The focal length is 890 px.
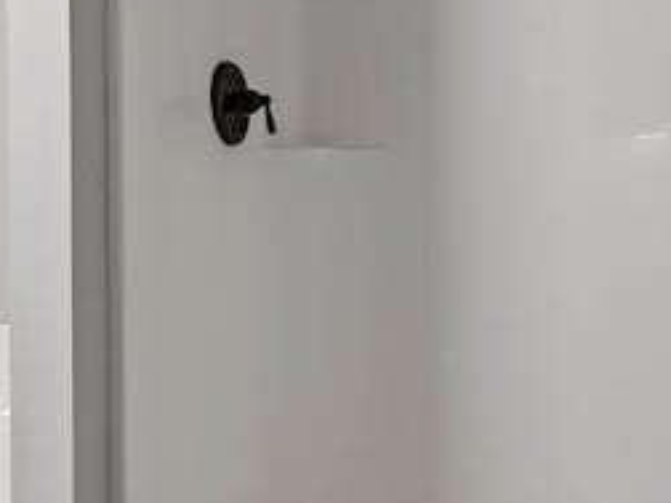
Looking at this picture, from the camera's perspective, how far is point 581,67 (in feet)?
5.85

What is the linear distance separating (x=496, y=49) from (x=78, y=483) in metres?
1.19

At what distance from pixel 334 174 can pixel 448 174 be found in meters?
0.23

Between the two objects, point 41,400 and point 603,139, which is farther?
point 603,139

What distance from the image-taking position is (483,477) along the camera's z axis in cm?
185

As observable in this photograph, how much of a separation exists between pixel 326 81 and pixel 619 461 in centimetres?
97

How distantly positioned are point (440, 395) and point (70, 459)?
2.95ft

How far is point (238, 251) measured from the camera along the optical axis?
1.70 m

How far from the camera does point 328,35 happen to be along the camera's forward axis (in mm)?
1996

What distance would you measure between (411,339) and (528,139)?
464mm

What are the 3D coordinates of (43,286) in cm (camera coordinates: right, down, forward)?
(-40, 5, 119)

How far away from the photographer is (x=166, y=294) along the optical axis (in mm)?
1374

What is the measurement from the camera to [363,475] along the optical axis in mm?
1902

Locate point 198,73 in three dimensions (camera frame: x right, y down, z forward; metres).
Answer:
(-0.24, -0.31, 1.52)

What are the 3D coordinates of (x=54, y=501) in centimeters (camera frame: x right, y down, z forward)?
(-39, 35, 119)

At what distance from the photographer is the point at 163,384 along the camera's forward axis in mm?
1360

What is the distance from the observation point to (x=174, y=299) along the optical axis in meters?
1.41

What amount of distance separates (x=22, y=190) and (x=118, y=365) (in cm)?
28

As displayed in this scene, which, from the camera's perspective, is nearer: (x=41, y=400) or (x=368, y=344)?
(x=41, y=400)

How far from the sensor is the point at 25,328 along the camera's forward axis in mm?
1202
